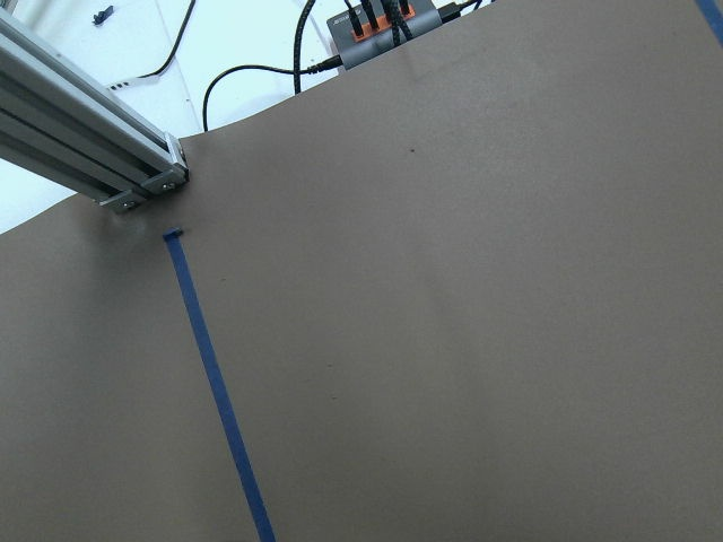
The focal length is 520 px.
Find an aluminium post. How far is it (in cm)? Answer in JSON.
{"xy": [103, 159], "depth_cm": 32.8}
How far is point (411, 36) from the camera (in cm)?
40.1
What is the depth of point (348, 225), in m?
0.36
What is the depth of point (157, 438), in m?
0.36
